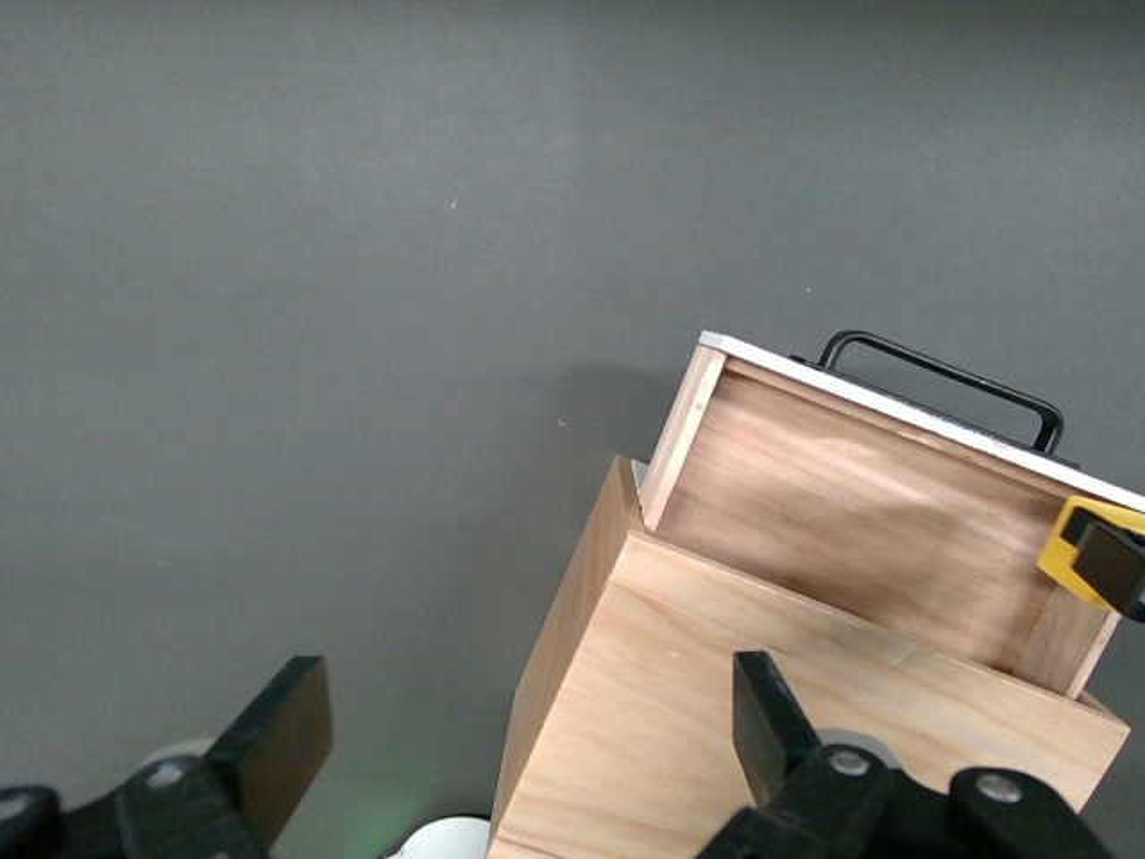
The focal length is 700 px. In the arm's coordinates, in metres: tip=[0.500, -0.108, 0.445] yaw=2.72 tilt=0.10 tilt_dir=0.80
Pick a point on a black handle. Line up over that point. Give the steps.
Black handle: at (1051, 430)
Where the gripper would land: (583, 415)
Error right in the picture ≈ 0.312 m
Error up in the picture ≈ 0.006 m, ignoring height (the point only appears below the landing spot because of the viewpoint)
Picture right, in the arm's axes = (cos(yaw), sin(yaw)) = (cos(2.72), sin(2.72)) = (-0.912, 0.409)
Picture up, in the arm's axes = (-sin(yaw), cos(yaw)) = (-0.409, -0.912)
Move = error right · picture right + error up · picture up = 0.312 · (-0.912, 0.409) + 0.006 · (-0.409, -0.912) = (-0.287, 0.122) m
Target = tip + move = (0.500, -0.108) + (-0.287, 0.122) = (0.213, 0.014) m
Length of the move = √((-0.287)² + 0.122²) = 0.312 m
Lined up before the move (within 0.02 m)? 0.312 ≥ 0.02, so no
